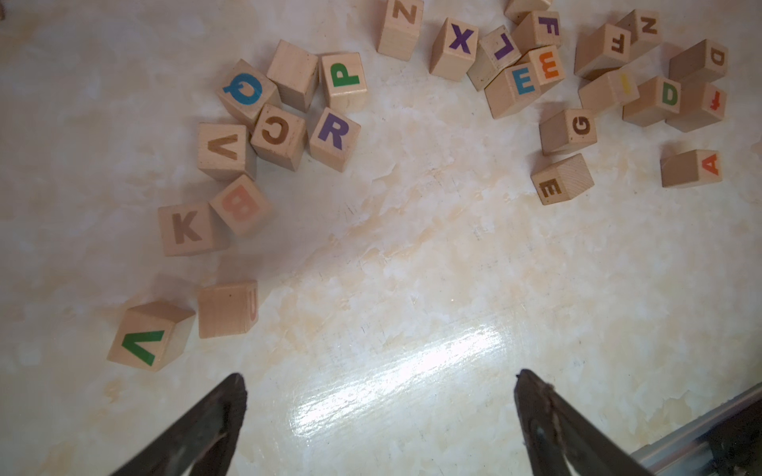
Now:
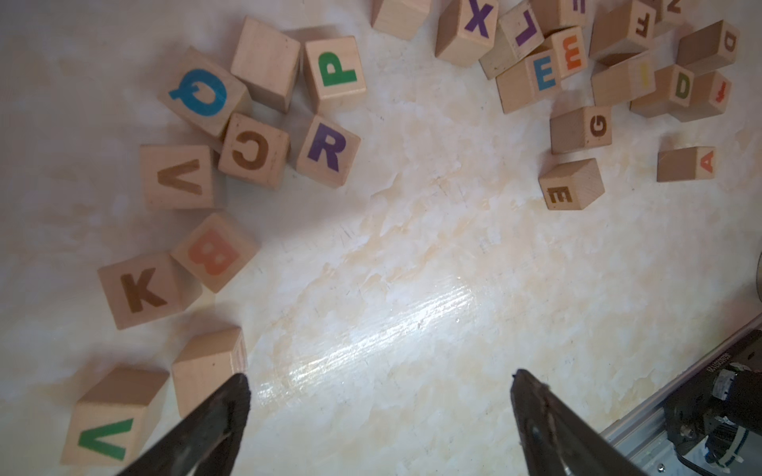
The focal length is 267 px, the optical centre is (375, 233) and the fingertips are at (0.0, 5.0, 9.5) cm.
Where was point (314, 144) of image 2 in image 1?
[324, 128]
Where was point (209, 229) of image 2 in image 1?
[239, 185]
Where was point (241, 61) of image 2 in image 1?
[274, 68]
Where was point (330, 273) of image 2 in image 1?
[334, 243]
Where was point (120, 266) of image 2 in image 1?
[172, 208]
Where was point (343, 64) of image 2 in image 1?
[349, 71]
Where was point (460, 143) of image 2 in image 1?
[453, 141]
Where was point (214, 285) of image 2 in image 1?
[238, 232]
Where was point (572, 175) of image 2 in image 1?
[558, 167]
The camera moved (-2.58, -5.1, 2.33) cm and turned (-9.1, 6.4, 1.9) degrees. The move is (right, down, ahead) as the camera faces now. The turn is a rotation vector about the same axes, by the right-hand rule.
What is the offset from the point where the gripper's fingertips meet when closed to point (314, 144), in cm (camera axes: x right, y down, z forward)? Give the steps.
Same point in image 1: (324, 128)
Lens distortion: small
Without the rotation = (324, 128) rotated by (9.1, -6.4, -1.9) degrees = (282, 74)
Shift in y = 74 - 144 = -70 px
Pixels from centre = 74 - 233 = -159 px
Depth = (focal length * move down - pixels from centre * move ahead) / shift = (267 * (-5.1) - (-159) * 2.33) / (-70) = (-1361.7 - (-370.47)) / (-70) = -991.23 / (-70) = 14.2 cm
Right of the camera ~ -3.2 cm
Down from the camera ~ -4.4 cm
Offset = (right, down, depth) - fingertips = (-3.2, -4.4, 14.2) - (0.0, 5.0, 9.5) = (-3.2, -9.4, 4.7) cm
Between the fingers? no
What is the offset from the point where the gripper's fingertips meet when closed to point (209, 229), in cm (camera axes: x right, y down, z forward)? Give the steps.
Same point in image 1: (239, 185)
Lens distortion: small
Without the rotation = (239, 185) rotated by (9.1, -6.4, -1.9) degrees = (189, 140)
Shift in y = 140 - 229 = -89 px
Pixels from centre = 140 - 233 = -93 px
Depth = (focal length * move down - pixels from centre * move ahead) / shift = (267 * (-5.1) - (-93) * 2.33) / (-89) = (-1361.7 - (-216.69)) / (-89) = -1145.01 / (-89) = 12.9 cm
Right of the camera = (x - centre x) * depth / focal length = (209 - 375) * 12.9 / 267 = -8.0 cm
Down from the camera = (y - centre y) * depth / focal length = (229 - 233) * 12.9 / 267 = -0.2 cm
Offset = (right, down, depth) - fingertips = (-8.0, -0.2, 12.9) - (0.0, 5.0, 9.5) = (-8.0, -5.2, 3.4) cm
Between the fingers? no
